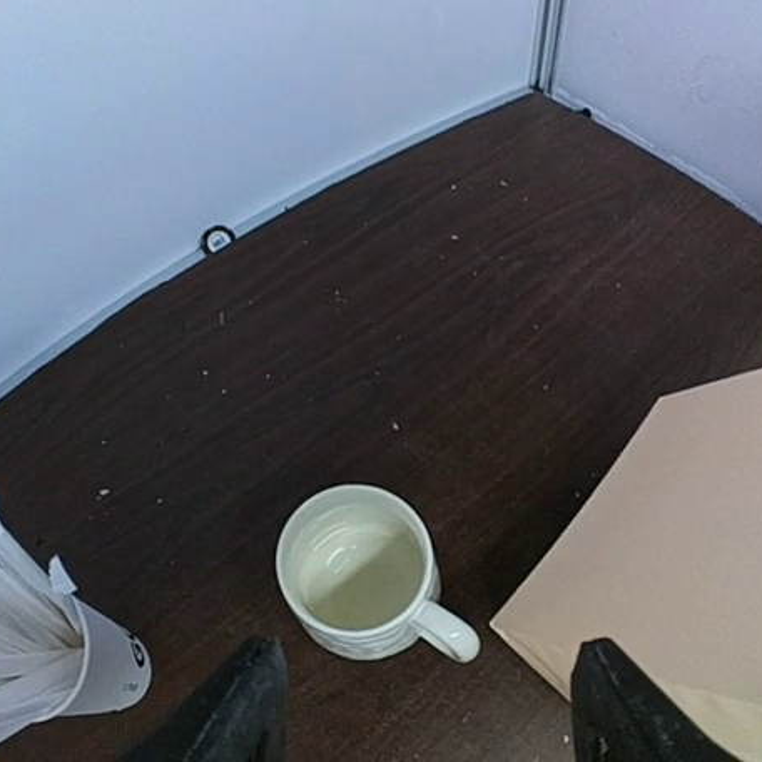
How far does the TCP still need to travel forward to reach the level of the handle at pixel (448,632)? about 14.3 centimeters
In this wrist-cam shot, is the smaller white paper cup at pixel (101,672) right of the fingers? no
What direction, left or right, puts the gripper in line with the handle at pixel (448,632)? right
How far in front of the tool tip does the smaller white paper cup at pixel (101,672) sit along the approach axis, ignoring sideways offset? about 9.8 centimeters
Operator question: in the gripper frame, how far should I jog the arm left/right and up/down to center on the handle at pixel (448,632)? right by 1.1 centimeters and down by 16.1 centimeters
